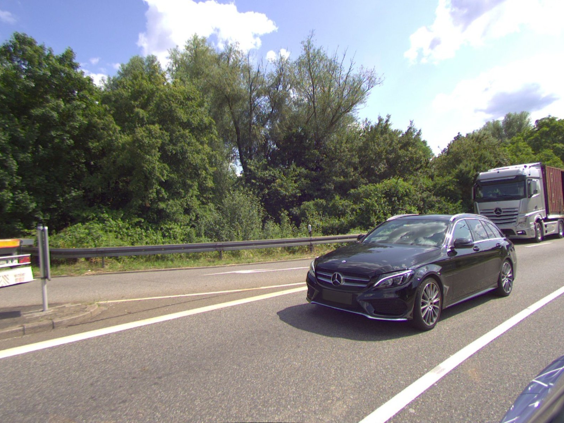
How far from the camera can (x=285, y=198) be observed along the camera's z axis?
30676 millimetres

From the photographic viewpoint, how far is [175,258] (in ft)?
42.0

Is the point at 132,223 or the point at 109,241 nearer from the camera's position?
the point at 109,241

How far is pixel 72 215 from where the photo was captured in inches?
668

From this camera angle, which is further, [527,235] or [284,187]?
[284,187]

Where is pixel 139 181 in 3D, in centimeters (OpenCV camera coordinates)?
(-738, -149, 1774)

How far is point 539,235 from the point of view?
17.8 m

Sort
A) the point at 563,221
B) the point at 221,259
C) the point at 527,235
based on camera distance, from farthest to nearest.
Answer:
1. the point at 563,221
2. the point at 527,235
3. the point at 221,259

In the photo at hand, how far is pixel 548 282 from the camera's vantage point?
7.50 metres

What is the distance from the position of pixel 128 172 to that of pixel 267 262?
11034mm

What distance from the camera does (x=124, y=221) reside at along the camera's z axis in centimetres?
1744

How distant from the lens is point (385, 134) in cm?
3108

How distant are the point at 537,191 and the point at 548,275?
448 inches

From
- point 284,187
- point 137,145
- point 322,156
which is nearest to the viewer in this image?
point 137,145

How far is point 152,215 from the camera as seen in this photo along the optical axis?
1949cm

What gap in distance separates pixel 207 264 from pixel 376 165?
19955 mm

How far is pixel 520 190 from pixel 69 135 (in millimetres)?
22784

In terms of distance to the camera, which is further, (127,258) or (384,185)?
(384,185)

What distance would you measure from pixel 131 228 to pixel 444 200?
22.6m

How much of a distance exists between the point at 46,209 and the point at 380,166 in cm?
2413

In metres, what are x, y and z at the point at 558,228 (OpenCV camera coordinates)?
(14.81, 0.88, 19.64)

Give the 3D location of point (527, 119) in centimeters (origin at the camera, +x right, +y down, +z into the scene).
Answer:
(4285, -1551, 6354)

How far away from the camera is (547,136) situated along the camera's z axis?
4890 cm
